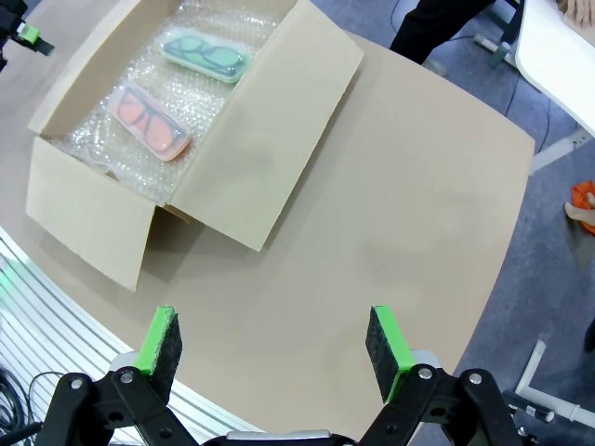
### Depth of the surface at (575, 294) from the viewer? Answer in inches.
49.8 in

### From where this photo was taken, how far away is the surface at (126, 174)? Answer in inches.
17.6 in

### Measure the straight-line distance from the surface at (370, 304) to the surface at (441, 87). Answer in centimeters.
36.1 cm

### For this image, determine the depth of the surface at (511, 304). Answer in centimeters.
125.7 cm

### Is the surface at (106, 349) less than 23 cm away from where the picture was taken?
no

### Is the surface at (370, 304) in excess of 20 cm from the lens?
yes

